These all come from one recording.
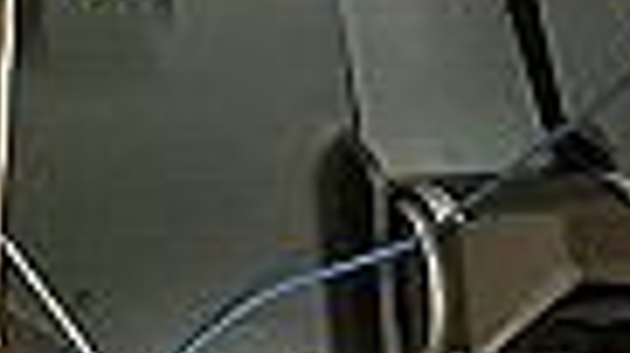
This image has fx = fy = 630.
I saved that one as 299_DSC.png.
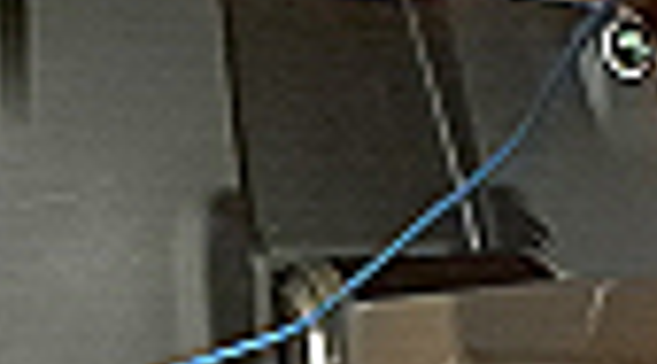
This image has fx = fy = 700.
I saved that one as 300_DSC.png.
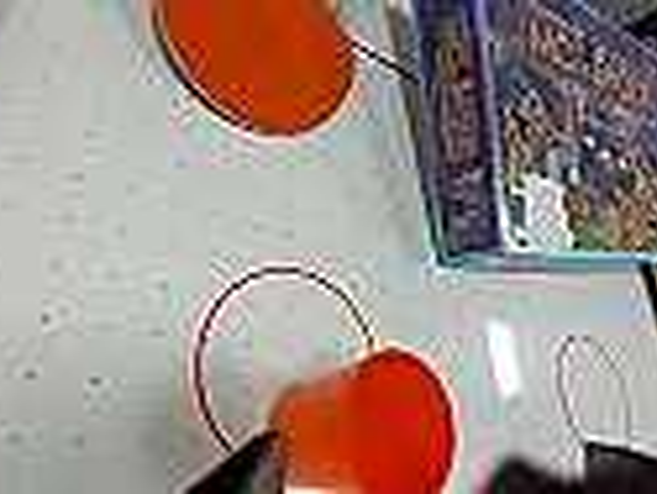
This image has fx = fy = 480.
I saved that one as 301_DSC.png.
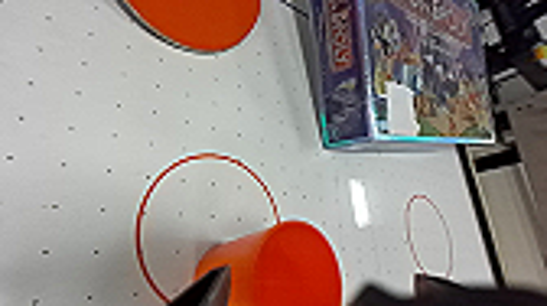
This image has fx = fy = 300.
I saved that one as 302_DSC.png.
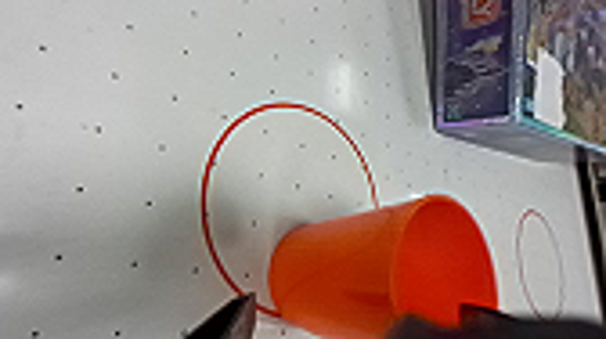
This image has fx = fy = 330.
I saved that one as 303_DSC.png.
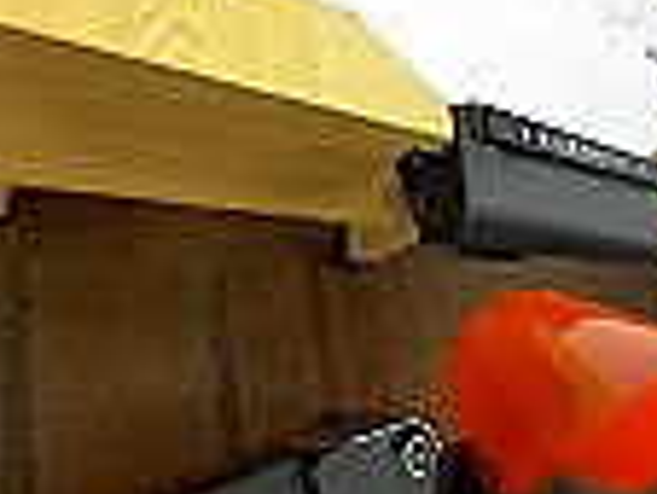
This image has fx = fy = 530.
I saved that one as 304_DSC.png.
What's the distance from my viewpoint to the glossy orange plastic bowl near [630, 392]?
11.9 cm
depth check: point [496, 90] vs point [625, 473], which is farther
Point [496, 90]
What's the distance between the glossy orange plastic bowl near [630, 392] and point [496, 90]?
30.7 cm
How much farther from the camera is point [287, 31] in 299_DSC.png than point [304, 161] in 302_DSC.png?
16.7 cm
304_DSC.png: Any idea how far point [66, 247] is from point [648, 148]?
81.1 cm
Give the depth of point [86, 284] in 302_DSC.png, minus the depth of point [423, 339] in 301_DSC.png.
-17.1 cm
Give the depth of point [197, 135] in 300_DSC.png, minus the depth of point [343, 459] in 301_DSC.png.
26.8 cm
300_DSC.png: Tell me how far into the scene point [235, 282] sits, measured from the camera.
42.9 cm
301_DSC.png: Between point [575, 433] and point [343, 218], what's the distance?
28.0 cm
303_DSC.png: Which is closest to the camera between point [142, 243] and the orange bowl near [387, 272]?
The orange bowl near [387, 272]
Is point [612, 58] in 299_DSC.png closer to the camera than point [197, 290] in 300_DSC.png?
No
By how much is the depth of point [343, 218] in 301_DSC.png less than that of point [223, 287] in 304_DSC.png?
63.5 cm
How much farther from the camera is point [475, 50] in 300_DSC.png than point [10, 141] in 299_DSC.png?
15.3 cm
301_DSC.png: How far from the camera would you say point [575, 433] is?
39.9 cm
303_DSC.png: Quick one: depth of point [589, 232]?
46.4 cm
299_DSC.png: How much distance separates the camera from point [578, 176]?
41.4 cm
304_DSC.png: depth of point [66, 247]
86.0 cm
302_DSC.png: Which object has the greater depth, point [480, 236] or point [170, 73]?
Point [480, 236]
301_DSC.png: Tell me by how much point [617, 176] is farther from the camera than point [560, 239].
7.8 cm
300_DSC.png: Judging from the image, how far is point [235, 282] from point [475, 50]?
28.5 cm
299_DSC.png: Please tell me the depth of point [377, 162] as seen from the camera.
46.3 cm
